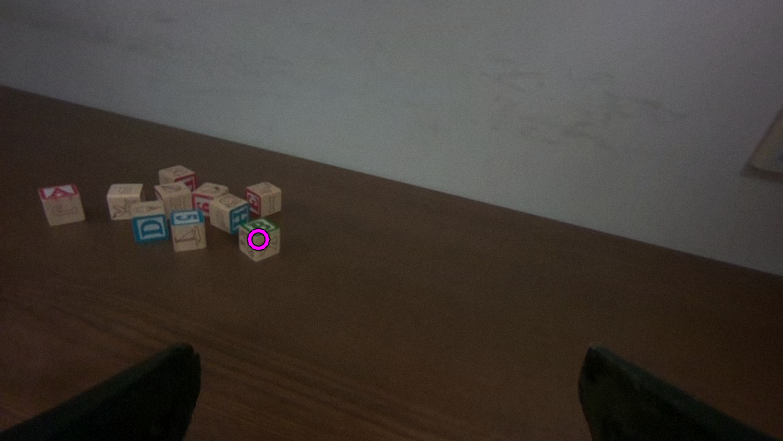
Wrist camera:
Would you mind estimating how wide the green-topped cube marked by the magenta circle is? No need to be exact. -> 4 cm
